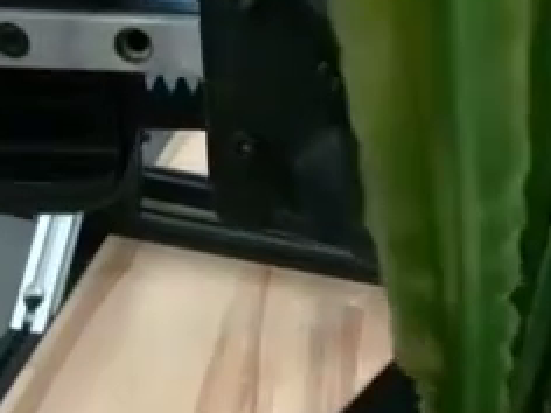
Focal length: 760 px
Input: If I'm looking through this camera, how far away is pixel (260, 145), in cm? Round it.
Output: I'd estimate 13 centimetres.
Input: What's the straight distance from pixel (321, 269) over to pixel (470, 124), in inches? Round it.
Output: ~20 inches
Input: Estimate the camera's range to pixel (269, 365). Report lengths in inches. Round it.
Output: I'd say 19 inches.
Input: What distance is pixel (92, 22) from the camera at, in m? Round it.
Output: Roughly 0.14 metres.
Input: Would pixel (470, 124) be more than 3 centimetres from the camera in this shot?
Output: Yes
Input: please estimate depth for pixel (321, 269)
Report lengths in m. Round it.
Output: Close to 0.57 metres.
